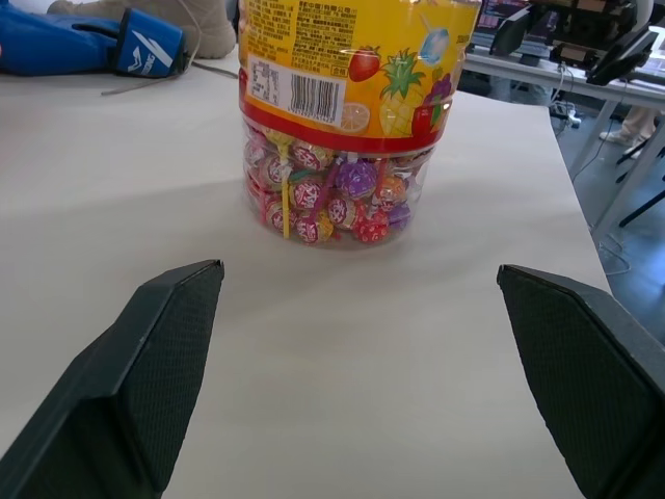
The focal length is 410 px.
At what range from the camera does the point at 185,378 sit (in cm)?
7.7

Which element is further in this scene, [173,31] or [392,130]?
[173,31]

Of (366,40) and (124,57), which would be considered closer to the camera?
(366,40)

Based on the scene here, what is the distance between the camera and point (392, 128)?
9.20 inches

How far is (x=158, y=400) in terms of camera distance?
2.60 inches

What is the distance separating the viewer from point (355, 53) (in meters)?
0.209

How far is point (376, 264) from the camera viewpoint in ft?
0.895

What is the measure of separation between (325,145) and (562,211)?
0.865ft

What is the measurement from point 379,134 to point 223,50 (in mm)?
514

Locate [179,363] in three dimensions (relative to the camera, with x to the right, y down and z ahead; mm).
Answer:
(-27, 20, 73)

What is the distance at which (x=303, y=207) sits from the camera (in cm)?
26.8

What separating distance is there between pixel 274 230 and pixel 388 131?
0.104 meters

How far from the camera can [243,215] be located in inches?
11.94

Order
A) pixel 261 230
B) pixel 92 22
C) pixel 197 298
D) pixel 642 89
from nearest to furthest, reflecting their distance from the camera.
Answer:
pixel 197 298 < pixel 261 230 < pixel 92 22 < pixel 642 89

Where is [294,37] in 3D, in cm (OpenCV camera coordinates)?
(-2.0, -11.2, 21.4)

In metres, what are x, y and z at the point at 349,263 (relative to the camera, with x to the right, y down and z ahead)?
(0.012, 0.008, 0.270)

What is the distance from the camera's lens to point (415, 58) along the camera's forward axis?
0.213 meters

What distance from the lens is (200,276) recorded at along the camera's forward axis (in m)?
0.086

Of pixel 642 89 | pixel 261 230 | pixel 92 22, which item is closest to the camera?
pixel 261 230

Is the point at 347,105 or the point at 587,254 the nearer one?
the point at 347,105

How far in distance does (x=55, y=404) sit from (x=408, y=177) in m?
0.236

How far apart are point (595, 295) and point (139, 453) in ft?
0.268
